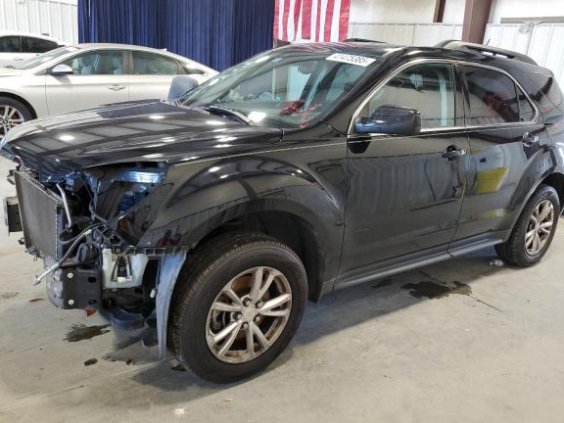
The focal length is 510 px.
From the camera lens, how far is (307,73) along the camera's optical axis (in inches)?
118

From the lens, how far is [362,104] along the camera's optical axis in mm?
2640

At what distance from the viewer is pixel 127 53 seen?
292 inches

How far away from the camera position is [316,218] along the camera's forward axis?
2479 mm

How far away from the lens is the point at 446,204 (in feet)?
10.2

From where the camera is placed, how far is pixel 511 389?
256 centimetres

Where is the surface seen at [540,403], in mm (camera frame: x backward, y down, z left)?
(-2470, 930, -1247)

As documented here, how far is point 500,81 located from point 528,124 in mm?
389

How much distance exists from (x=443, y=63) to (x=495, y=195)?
981mm

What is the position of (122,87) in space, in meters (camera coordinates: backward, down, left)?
(-7.35, -1.77, 2.27)

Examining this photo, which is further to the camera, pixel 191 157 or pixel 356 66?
pixel 356 66

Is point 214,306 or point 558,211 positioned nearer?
point 214,306

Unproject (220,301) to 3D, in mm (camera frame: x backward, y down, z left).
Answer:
(-2333, 406, 277)

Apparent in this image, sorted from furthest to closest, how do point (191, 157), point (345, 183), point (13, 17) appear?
point (13, 17) → point (345, 183) → point (191, 157)

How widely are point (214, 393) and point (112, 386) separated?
469mm

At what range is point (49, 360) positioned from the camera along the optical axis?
2515 mm

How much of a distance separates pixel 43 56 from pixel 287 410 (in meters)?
6.93

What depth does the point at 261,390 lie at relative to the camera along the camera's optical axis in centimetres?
242

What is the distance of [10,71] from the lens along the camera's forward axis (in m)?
7.00

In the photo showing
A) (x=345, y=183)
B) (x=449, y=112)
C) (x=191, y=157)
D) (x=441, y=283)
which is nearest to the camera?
(x=191, y=157)

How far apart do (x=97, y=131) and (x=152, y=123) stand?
262 millimetres

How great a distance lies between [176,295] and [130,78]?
19.5 feet
